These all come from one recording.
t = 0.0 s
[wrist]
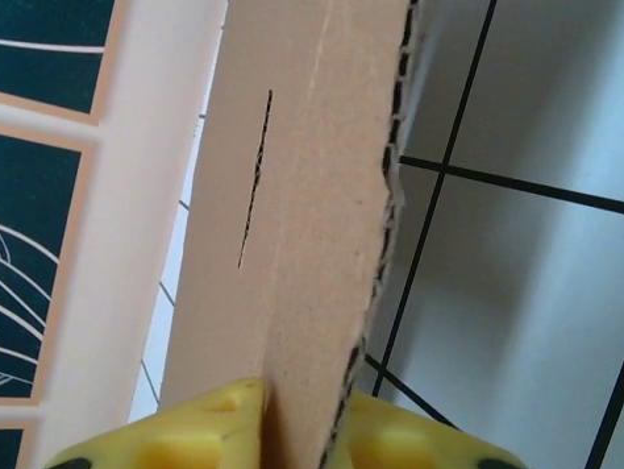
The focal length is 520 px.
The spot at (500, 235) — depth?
Estimated at 207 mm.
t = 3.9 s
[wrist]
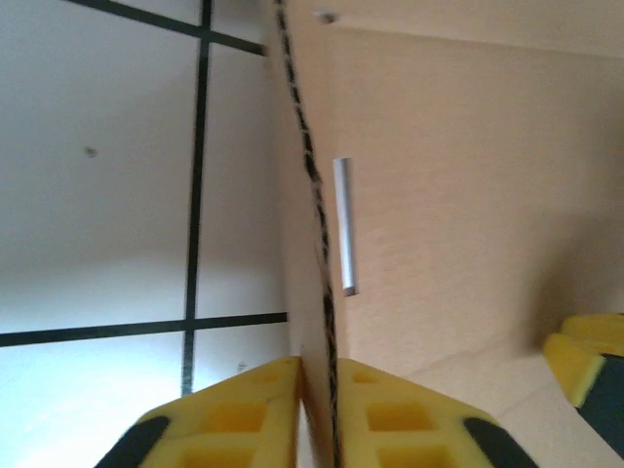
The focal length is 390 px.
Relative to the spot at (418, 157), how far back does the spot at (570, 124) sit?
I'd say 61 mm.
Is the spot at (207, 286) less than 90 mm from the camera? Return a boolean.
False
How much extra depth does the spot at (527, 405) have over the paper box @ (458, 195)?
Roughly 47 mm.
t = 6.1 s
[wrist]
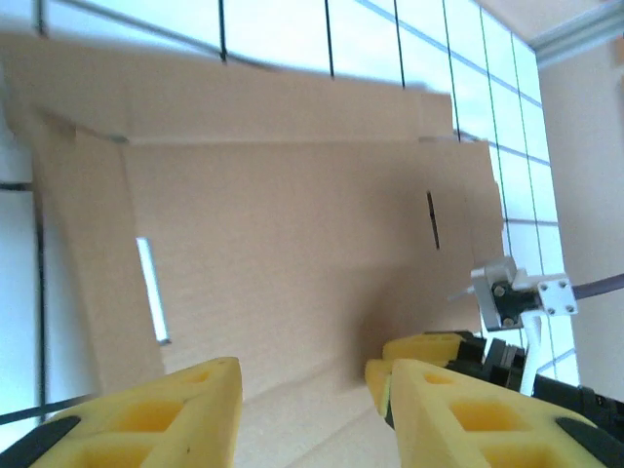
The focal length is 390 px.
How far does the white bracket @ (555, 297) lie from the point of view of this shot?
It's about 208 mm away.
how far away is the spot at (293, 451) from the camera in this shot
249 mm.
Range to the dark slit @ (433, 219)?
The camera is 389 mm from the dark slit @ (433, 219).
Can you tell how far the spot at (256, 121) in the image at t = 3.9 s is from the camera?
Maybe 141 mm.
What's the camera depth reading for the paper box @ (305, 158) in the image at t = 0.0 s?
Its depth is about 88 mm.
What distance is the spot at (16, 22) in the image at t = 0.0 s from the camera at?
Maybe 505 mm.
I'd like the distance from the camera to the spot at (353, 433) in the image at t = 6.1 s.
I'd say 284 mm.
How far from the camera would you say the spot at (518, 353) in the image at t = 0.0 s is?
193 mm, roughly.
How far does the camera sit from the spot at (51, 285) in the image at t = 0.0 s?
Maybe 590 mm.
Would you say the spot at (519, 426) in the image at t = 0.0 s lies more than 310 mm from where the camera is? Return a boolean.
False
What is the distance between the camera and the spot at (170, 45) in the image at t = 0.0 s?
Roughly 578 mm.
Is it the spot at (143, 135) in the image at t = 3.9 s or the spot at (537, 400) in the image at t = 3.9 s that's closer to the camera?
The spot at (143, 135) in the image at t = 3.9 s is the nearer one.
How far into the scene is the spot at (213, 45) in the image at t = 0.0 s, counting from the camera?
599 mm.
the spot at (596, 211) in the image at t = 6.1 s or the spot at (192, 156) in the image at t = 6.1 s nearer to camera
Going with the spot at (192, 156) in the image at t = 6.1 s.
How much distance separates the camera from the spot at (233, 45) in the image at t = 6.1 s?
Roughly 259 mm.
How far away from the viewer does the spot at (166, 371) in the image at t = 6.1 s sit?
206 mm, roughly.
